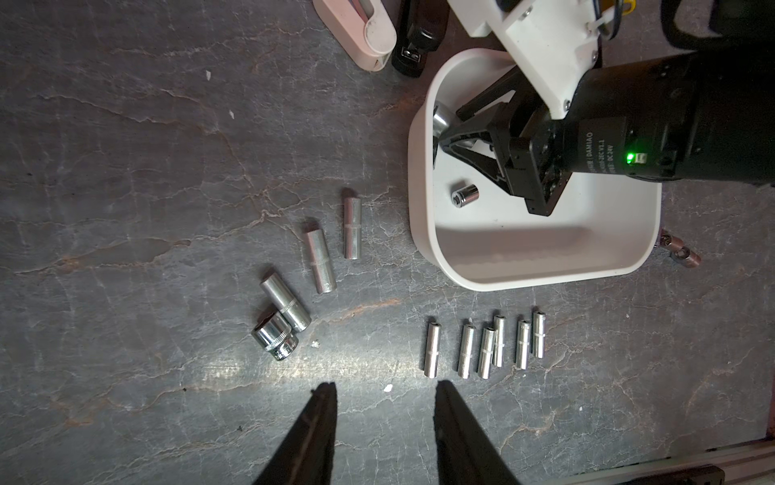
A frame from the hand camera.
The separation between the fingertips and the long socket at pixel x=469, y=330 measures 0.194m.
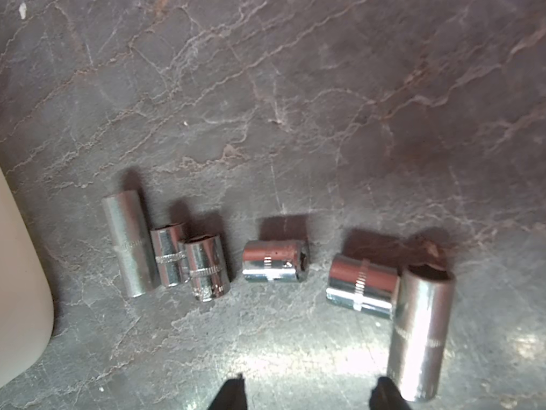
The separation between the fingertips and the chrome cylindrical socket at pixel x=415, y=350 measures 0.058m.
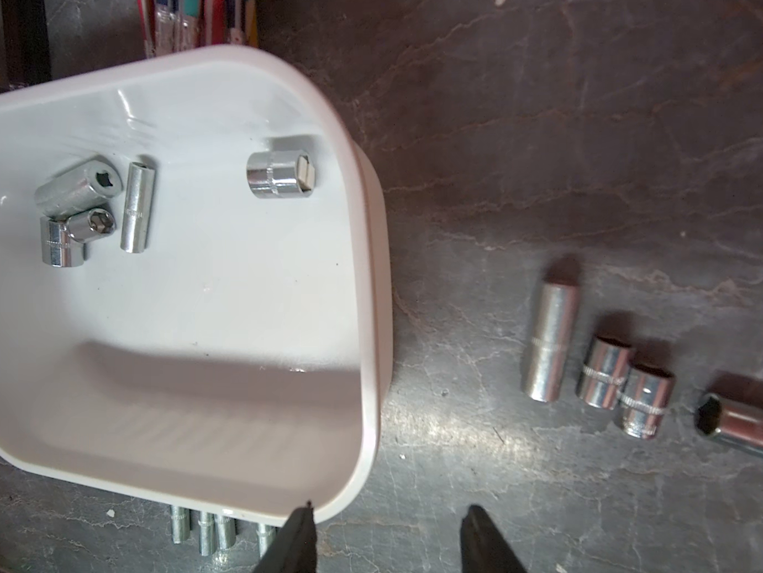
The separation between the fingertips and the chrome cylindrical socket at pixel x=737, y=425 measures 0.142m.
